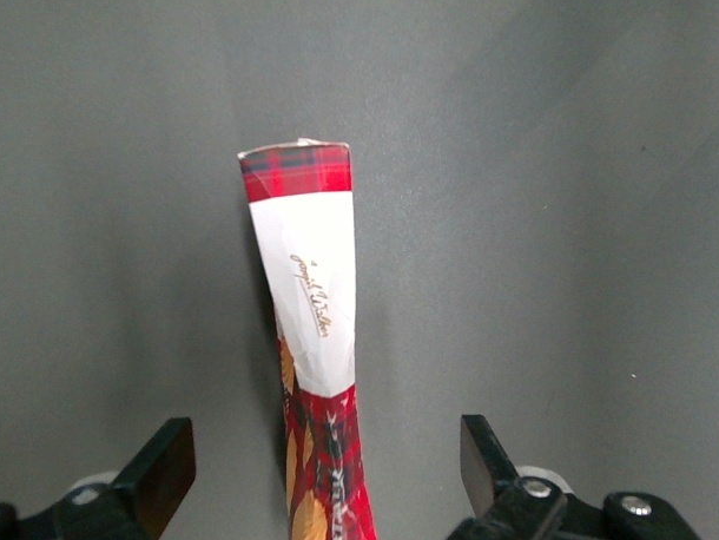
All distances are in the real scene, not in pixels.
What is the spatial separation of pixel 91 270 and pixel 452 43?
25.0 centimetres

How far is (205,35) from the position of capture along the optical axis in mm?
258

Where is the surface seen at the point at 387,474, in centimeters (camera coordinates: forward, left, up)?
(28.7, -1.7, -12.9)

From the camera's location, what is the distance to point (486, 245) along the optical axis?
0.284 metres

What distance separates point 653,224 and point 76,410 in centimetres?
37.4

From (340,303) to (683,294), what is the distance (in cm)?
25.5

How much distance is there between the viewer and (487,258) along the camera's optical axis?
28.4 centimetres

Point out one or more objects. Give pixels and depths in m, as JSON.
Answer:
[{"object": "long dark-red carton", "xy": [312, 281], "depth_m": 0.169}]

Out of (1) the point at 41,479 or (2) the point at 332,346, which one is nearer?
(2) the point at 332,346

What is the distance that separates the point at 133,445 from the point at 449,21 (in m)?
0.315

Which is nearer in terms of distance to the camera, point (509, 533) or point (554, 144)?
point (509, 533)

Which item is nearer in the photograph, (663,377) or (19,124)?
(19,124)

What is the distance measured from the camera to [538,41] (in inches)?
10.97

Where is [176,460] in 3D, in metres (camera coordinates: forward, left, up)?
(0.134, 0.054, -0.056)

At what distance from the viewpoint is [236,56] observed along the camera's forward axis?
261mm

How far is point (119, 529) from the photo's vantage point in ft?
0.277

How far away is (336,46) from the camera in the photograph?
266 millimetres

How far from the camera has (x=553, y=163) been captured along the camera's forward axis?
285 mm
